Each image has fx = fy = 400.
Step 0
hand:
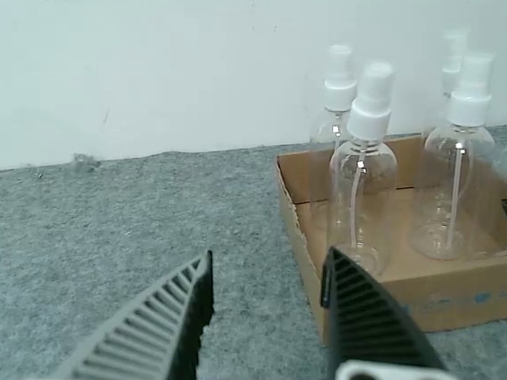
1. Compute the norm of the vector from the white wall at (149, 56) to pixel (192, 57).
48 millimetres
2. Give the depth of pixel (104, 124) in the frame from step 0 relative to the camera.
506 millimetres
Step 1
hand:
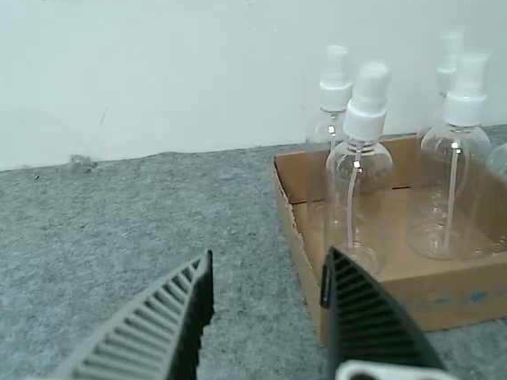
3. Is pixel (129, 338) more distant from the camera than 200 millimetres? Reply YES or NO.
NO
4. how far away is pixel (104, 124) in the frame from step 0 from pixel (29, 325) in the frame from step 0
260 millimetres
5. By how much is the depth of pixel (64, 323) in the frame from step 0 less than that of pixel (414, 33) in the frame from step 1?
92 millimetres
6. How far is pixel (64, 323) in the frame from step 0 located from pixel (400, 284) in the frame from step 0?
263 millimetres
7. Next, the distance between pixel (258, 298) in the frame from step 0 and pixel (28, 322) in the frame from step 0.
189 millimetres
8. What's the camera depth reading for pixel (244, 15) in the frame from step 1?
421 millimetres
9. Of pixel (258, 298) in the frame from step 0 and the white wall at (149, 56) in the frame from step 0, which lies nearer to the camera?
pixel (258, 298) in the frame from step 0
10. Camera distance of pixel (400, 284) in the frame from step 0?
260 millimetres
